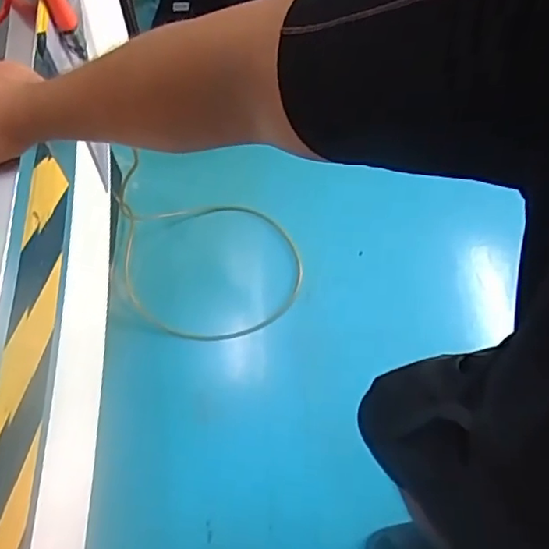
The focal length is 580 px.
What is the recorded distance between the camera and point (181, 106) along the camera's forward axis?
357mm

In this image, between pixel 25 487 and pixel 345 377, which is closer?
pixel 25 487

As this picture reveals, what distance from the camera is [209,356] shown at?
4.423ft

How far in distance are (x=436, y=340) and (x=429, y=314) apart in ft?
0.195

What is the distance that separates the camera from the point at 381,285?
3.987 feet

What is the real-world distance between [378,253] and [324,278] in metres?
0.124

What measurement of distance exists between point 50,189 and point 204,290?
1529 mm

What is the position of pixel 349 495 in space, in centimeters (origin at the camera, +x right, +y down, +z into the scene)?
(15.1, 45.3, 128.0)

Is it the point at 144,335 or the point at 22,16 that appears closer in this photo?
the point at 22,16

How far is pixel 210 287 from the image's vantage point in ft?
6.737

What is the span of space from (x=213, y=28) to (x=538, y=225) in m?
0.213

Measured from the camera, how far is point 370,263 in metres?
1.191

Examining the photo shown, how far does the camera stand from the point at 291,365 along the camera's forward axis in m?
1.300

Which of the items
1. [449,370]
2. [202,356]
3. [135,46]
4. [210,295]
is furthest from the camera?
[210,295]

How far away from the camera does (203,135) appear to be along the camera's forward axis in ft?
1.219

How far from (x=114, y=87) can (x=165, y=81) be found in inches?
1.84

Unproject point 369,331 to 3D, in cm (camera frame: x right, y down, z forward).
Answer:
(19.5, 11.6, 126.0)

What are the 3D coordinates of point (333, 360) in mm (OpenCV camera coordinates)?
(123, 181, 1288)

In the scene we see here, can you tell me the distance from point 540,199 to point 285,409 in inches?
41.69

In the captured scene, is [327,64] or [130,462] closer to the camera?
[327,64]

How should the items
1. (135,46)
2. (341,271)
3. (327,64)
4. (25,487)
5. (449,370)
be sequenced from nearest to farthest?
(327,64), (135,46), (25,487), (449,370), (341,271)

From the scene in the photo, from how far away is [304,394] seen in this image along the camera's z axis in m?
1.306

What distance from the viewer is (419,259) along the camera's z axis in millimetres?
1178
